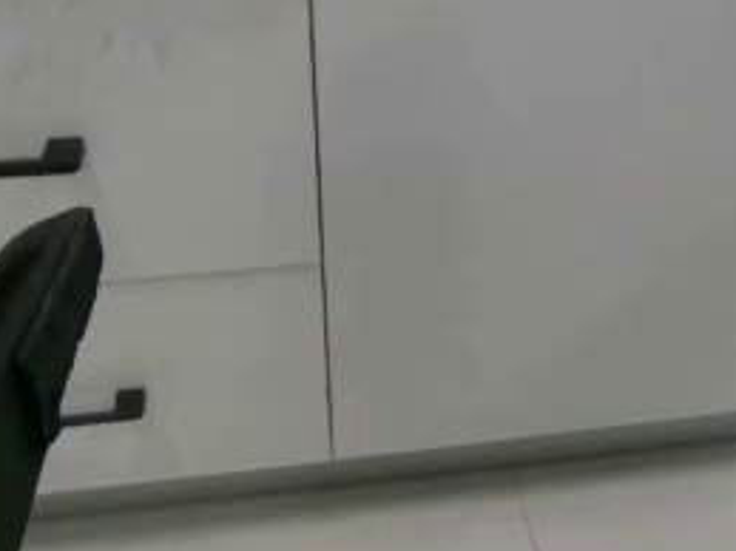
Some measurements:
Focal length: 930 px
### Say how far the point at (464,100) is from the point at (575,208). (Unit: cm)
12.1 cm

### Let me know the depth of the point at (575,208). (Unit: cm)
62.5 cm

### How far off is the point at (456,416) from whoever took this picture (cm)?
74.8 cm

### How far does the point at (183,291) lie from the point of view of this shot (cm)?
62.5 cm

### What distance is the point at (439,271) from the camera at (cm)?
64.4 cm

### How much distance separates the camera from the point at (544,239) (cm)?
63.9 cm

### Find the distance between the point at (510,123) and the camera. (Unit: cm)
57.5 cm

